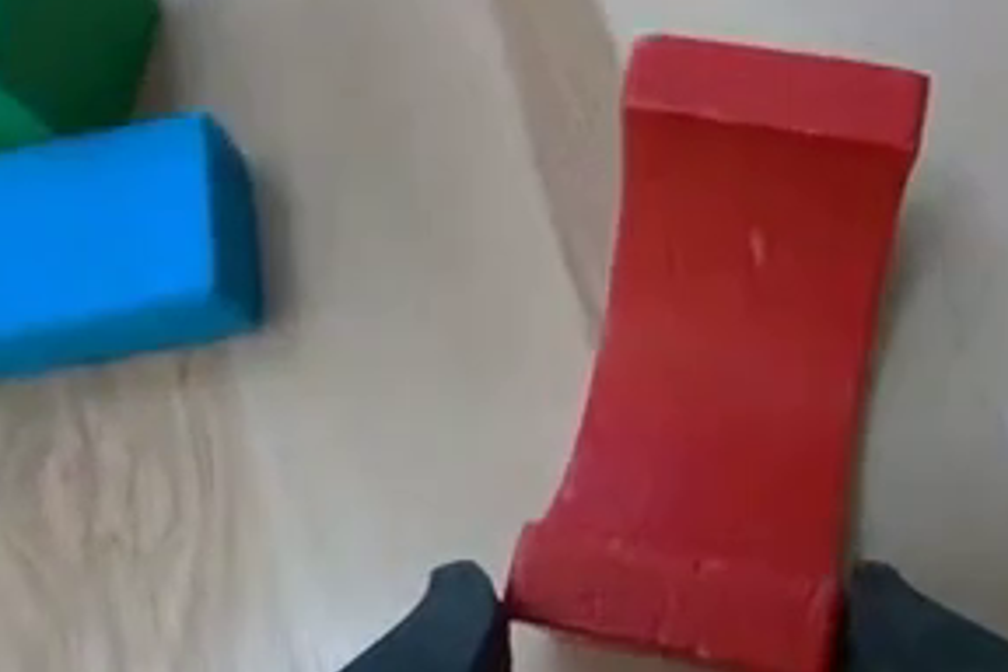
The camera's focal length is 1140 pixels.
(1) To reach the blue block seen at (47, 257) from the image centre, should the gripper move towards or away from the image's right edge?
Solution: away from
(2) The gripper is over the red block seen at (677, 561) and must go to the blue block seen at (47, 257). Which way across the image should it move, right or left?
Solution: left
